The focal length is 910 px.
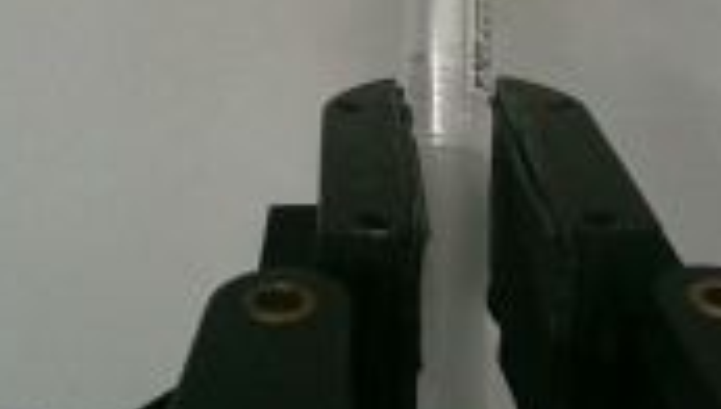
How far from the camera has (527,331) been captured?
0.273ft

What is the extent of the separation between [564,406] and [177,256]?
0.100 m

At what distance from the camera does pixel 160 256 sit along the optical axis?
0.541ft

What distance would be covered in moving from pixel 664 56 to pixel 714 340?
4.02 inches

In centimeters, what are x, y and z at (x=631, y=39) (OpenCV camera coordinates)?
(4.9, -3.0, 15.9)

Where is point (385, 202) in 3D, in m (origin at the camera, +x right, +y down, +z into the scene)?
(0.002, 0.000, 0.080)

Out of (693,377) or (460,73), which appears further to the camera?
(460,73)

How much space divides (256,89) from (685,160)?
79 millimetres

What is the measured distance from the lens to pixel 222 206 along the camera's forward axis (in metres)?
0.165

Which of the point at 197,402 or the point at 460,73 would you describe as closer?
the point at 197,402

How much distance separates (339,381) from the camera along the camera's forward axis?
0.063m

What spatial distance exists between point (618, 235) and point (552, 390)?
1.4cm

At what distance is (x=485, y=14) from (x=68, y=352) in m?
0.100

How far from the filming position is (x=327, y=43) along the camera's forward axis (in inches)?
6.81

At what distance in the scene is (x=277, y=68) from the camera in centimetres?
17.4

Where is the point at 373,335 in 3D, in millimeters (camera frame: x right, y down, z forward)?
(1, 11, 77)

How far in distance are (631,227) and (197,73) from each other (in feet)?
0.389

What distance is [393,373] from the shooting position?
78mm

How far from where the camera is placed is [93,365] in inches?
6.30

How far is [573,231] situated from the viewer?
75 millimetres
